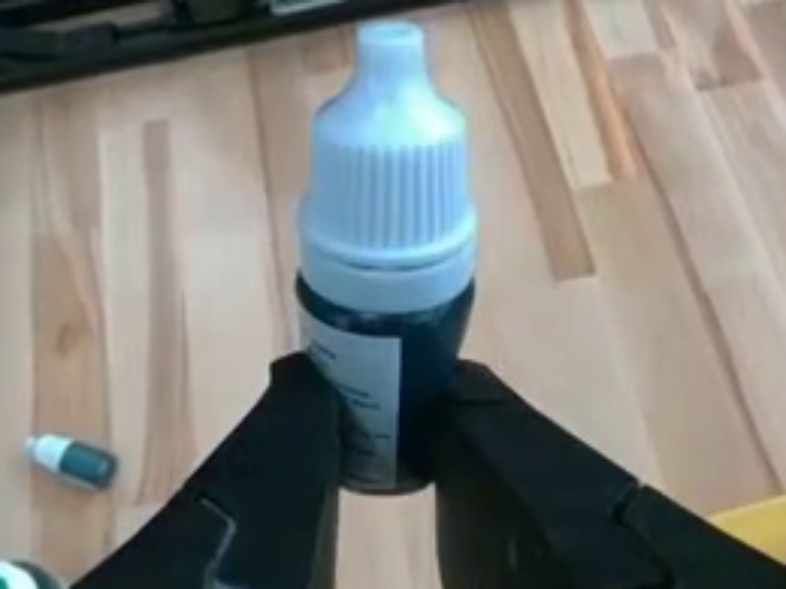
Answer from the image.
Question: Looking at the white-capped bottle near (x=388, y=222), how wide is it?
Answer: 0.6 in

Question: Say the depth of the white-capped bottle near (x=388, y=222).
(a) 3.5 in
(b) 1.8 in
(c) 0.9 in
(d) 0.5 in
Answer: a

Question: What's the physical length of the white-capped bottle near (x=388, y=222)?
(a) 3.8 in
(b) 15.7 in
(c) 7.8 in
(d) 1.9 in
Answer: d

